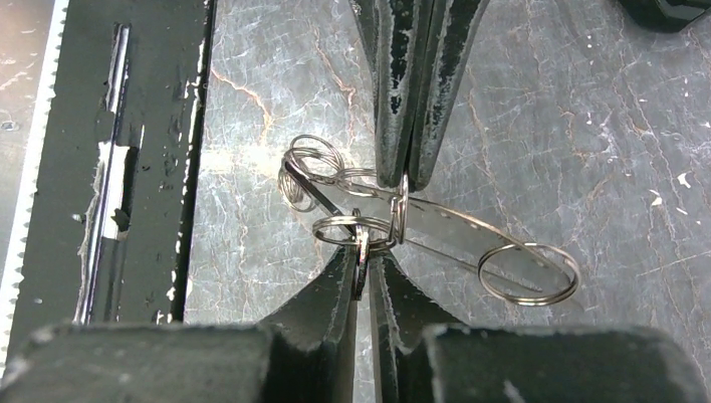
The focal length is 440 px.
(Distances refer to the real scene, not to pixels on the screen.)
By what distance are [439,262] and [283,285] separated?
10.9 cm

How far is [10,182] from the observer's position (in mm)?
329

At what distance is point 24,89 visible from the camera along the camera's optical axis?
34.1 cm

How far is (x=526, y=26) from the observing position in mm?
325

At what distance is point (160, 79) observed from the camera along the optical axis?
33.7 centimetres

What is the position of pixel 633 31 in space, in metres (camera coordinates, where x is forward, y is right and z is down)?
(0.319, 0.210, -0.128)

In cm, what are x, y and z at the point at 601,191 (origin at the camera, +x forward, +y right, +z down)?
(30.0, 17.3, -0.7)

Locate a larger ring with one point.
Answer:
[527,272]

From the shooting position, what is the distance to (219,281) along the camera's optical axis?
30.8 cm

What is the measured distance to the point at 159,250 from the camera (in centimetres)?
31.5

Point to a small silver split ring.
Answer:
(358,247)

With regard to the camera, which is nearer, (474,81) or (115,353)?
(115,353)

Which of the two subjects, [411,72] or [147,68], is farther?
[147,68]

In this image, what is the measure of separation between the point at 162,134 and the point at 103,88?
60 mm

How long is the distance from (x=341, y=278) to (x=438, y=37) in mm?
60

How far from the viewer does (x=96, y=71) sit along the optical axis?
0.34 meters

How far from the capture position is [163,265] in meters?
0.31

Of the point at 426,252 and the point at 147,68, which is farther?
the point at 147,68

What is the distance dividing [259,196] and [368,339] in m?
0.13
